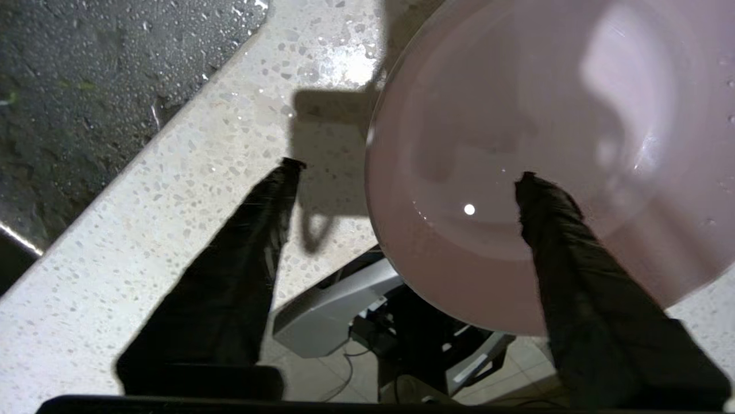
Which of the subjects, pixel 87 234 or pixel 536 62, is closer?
pixel 536 62

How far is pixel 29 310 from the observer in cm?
20.2

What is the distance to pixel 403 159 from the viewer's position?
147 mm

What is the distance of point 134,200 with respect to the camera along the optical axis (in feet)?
0.560

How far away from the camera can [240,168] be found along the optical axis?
0.532ft

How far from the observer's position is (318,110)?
0.149 m

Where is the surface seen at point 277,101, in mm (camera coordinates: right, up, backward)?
(-36, 43, -148)

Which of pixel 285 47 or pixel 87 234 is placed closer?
pixel 285 47

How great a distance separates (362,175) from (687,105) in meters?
0.131

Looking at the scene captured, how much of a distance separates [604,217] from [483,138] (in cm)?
7.1

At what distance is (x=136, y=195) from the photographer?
6.67 inches

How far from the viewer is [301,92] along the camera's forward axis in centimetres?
14.6

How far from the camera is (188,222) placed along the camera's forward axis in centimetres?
17.6

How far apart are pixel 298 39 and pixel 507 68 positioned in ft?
0.257

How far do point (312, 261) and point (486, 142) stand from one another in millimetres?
99

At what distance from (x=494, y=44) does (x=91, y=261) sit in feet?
0.690

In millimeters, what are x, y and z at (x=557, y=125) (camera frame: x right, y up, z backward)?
(76, 34, -150)

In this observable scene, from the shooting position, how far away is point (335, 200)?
0.169 metres

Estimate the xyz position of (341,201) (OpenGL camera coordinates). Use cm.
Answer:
(-1.2, 0.4, -16.9)
